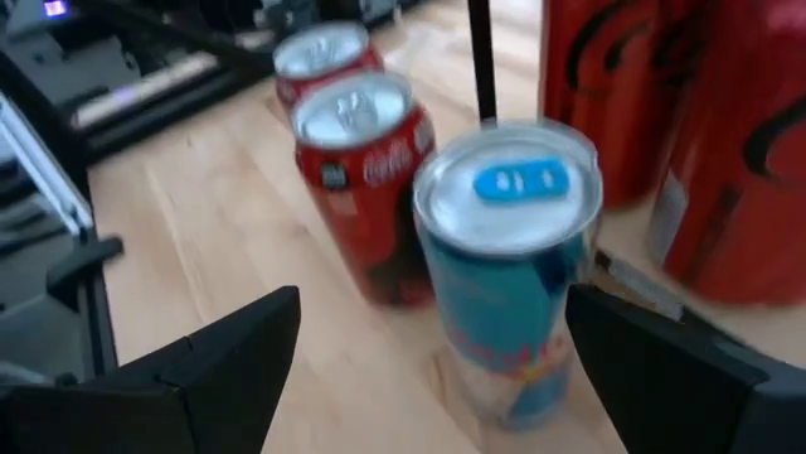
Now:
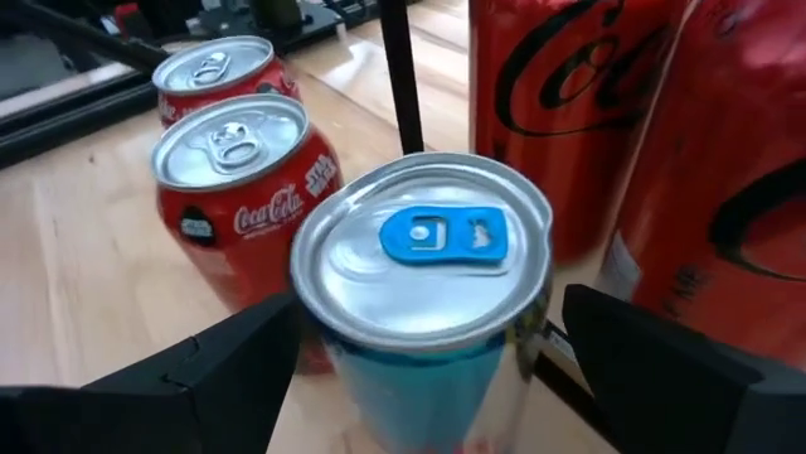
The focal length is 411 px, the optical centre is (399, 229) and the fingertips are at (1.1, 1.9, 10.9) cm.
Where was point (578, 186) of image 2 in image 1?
[636, 133]
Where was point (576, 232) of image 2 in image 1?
[633, 178]
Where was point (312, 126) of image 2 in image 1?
[415, 97]
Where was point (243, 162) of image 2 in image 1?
[367, 126]
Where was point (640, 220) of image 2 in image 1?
[688, 154]
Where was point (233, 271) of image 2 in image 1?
[357, 212]
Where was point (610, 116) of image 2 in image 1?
[662, 76]
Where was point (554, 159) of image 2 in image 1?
[615, 113]
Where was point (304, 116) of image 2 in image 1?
[409, 89]
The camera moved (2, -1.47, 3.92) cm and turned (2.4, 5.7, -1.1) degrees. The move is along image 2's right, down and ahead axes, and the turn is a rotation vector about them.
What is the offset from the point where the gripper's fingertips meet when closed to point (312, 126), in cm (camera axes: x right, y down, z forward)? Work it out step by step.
In image 1: (415, 97)
Lens distortion: small
Without the rotation = (415, 97) rotated by (-2.4, -5.7, 1.1) degrees = (376, 116)
Parallax in x = 376 - 312 = 64 px
Pixels from centre = 376 - 399 = -23 px
Depth = (focal length · move right - pixels from centre · move ahead) / parallax = (411 · 2 - (-23) · 3.92) / 64 = (822 - (-90.16)) / 64 = 912.16 / 64 = 14.3 cm
Right of the camera = (x - centre x) · depth / focal length = (312 - 399) · 14.3 / 411 = -3.0 cm
Down from the camera = (y - centre y) · depth / focal length = (126 - 229) · 14.3 / 411 = -3.6 cm
From the fingertips = (right, down, depth) - fingertips = (-3.0, -3.6, 14.3) - (1.1, 1.9, 10.9) = (-4.1, -5.5, 3.4) cm
Between the fingers? no
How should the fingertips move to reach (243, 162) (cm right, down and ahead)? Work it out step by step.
In image 1: (367, 126)
Lens distortion: small
Without the rotation = (367, 126) rotated by (-2.4, -5.7, 1.1) degrees = (328, 142)
Parallax in x = 328 - 243 = 85 px
Pixels from centre = 328 - 399 = -71 px
Depth = (focal length · move right - pixels from centre · move ahead) / parallax = (411 · 2 - (-71) · 3.92) / 85 = (822 - (-278.32)) / 85 = 1100.32 / 85 = 12.9 cm
Right of the camera = (x - centre x) · depth / focal length = (243 - 399) · 12.9 / 411 = -4.9 cm
Down from the camera = (y - centre y) · depth / focal length = (162 - 229) · 12.9 / 411 = -2.1 cm
From the fingertips = (right, down, depth) - fingertips = (-4.9, -2.1, 12.9) - (1.1, 1.9, 10.9) = (-6.0, -4.0, 2.0) cm
Between the fingers? no
